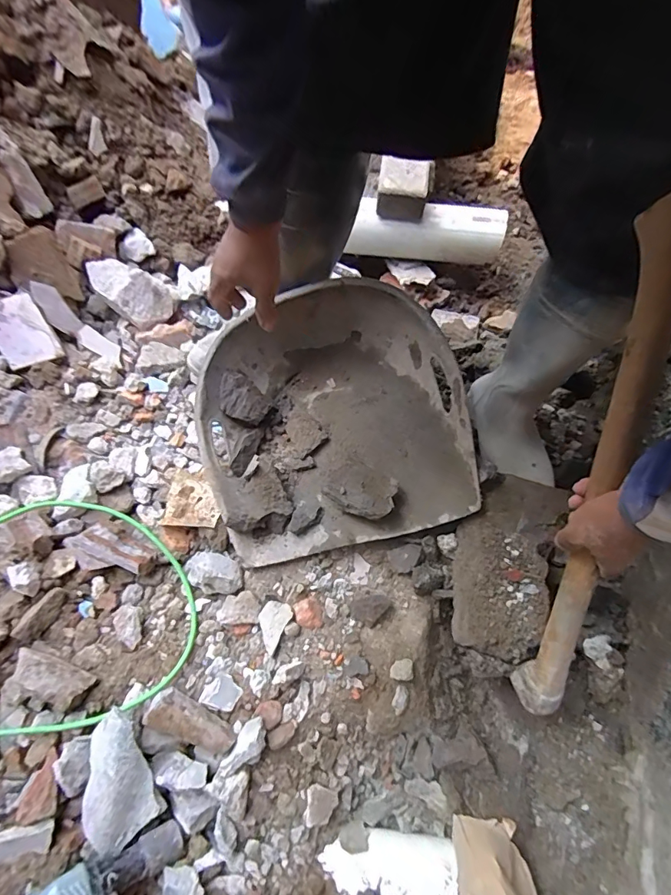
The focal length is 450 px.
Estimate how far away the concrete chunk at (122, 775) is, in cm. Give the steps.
Edge pixels: (118, 709), (102, 860)
Physical size ≈ 18.1 cm
Size in pixels = √((118 − 102)² + (860 − 709)²) = 152 px
Depth = focal length × physical size ÷ size in pixels = 450 × 18.1 ÷ 152 = 53.6 cm
